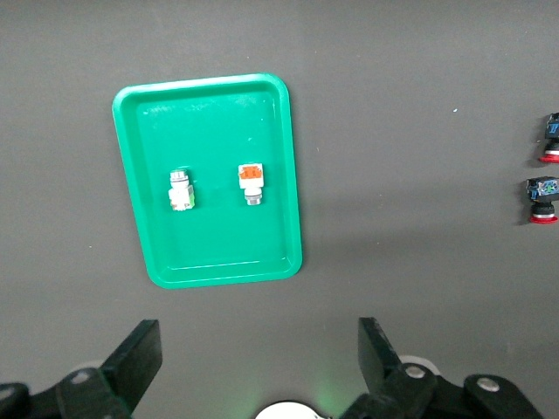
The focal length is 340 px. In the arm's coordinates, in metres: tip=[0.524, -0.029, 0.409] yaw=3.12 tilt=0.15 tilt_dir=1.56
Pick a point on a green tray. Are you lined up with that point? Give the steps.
Green tray: pixel (206, 127)
Spot straight below the gripper: (275, 191)
Error right in the image ≈ -0.105 m
Error up in the image ≈ 0.107 m
Image right, in the arm's axes = (cos(yaw), sin(yaw)) = (cos(3.12), sin(3.12)) = (-1.000, 0.022)
Image up, in the arm's axes = (-sin(yaw), cos(yaw)) = (-0.022, -1.000)
Move = error right × image right + error up × image up = -0.105 × (-1.000, 0.022) + 0.107 × (-0.022, -1.000) = (0.103, -0.109) m
Target = tip + move = (0.524, -0.029) + (0.103, -0.109) = (0.627, -0.138) m
Length of the move = √(0.103² + (-0.109)²) = 0.150 m
Lined up (within 0.02 m)? 0.150 ≥ 0.02, so no
